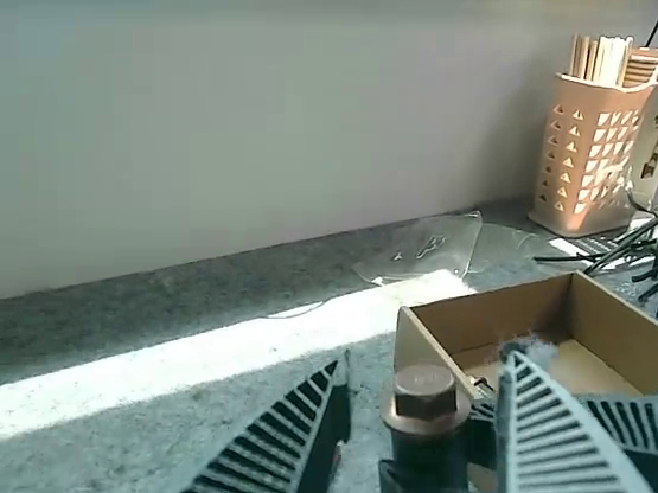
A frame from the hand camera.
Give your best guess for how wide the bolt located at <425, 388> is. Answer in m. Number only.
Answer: 0.015
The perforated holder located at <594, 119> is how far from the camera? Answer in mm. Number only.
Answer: 526
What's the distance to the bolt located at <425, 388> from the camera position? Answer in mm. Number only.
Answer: 126
